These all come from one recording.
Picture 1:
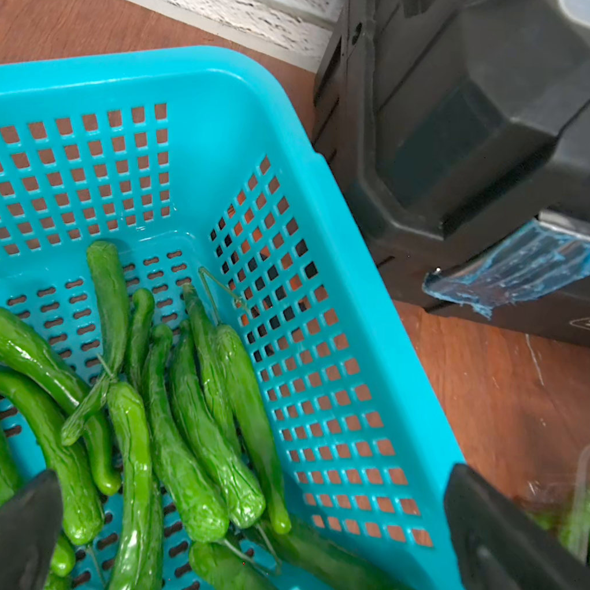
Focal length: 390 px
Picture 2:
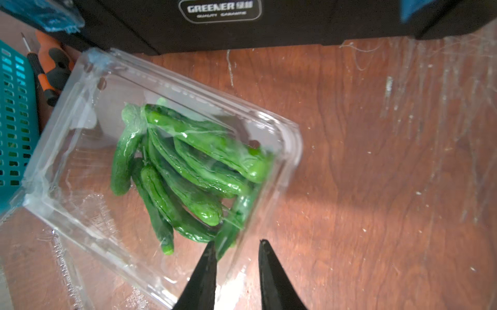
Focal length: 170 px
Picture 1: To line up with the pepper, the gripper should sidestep left.
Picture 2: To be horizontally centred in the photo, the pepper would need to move right.
